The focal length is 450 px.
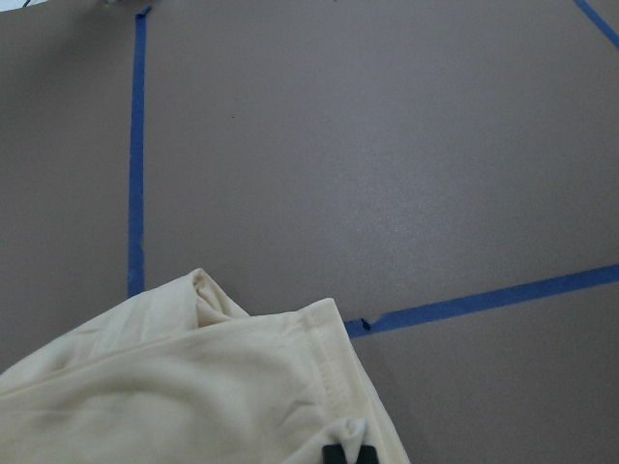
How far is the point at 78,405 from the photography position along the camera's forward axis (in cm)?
22.0

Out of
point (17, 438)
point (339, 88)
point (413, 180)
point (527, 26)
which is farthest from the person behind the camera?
point (527, 26)

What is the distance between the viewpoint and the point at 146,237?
291 millimetres

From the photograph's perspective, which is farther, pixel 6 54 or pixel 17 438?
pixel 6 54

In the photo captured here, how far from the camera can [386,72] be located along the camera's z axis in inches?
14.45

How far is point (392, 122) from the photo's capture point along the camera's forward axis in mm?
336

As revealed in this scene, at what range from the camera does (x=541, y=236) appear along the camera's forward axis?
10.80 inches

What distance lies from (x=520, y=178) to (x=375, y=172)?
9.7 centimetres

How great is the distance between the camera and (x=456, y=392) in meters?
0.23

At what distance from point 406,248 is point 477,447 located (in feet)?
0.37

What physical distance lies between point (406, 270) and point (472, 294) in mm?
39

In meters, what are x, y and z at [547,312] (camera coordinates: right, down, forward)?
(0.131, 0.046, 0.248)

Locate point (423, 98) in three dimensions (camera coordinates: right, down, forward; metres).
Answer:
(0.088, -0.103, 0.348)

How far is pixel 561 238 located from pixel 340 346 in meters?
0.16

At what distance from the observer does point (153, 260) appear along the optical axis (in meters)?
0.28

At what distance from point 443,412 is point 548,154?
19.5 cm

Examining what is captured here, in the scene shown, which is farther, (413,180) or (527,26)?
(527,26)

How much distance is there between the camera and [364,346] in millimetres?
243

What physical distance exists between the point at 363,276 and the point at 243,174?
0.12 meters

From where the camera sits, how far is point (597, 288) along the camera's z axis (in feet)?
0.83

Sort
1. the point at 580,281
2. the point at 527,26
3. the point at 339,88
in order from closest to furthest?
the point at 580,281 < the point at 339,88 < the point at 527,26

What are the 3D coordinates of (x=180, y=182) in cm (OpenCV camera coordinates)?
(-9.2, -3.4, 31.5)

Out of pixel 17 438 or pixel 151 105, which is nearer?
pixel 17 438
